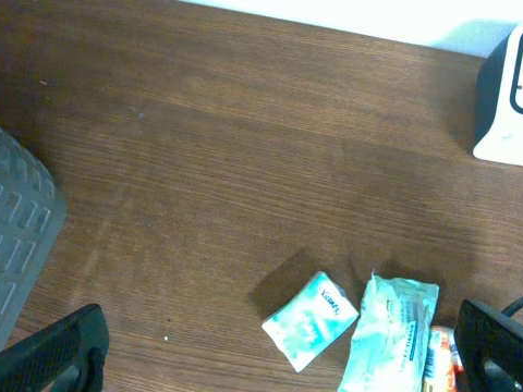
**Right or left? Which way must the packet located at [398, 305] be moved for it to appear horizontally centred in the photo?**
left

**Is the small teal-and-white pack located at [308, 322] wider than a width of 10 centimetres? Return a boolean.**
false

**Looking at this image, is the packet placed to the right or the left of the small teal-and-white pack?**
right

